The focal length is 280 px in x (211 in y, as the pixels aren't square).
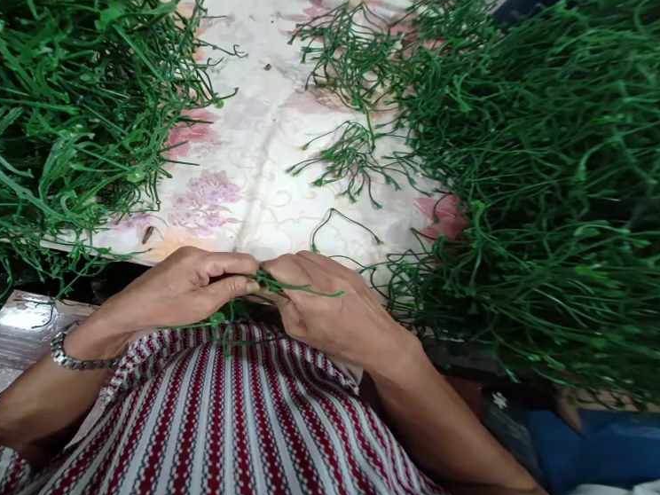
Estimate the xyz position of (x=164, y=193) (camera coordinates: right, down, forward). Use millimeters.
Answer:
(-165, -73, 250)

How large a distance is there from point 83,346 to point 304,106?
399 mm

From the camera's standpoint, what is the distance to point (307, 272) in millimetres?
211

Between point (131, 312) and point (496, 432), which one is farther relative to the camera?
point (496, 432)

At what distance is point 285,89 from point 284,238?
256mm

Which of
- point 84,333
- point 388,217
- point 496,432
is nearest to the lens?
point 84,333

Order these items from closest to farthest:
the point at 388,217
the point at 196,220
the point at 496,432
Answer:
the point at 196,220
the point at 388,217
the point at 496,432

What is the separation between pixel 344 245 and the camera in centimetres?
31.8

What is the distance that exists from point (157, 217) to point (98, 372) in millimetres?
181

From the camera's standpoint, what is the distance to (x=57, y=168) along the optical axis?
0.415 feet

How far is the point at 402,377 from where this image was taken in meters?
0.230

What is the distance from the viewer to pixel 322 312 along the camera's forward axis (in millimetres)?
196

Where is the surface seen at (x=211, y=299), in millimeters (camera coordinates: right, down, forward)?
(-74, 45, 171)

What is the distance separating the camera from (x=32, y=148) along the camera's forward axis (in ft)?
0.420

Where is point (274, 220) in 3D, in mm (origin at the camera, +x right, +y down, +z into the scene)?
(-57, -37, 293)

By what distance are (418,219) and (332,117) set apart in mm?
190

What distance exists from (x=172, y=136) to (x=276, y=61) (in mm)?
208

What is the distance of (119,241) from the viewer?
22.2 centimetres

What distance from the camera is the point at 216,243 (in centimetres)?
26.3

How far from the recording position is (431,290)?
31.9 cm

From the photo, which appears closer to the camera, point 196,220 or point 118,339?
point 118,339

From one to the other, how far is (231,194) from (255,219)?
0.152 feet
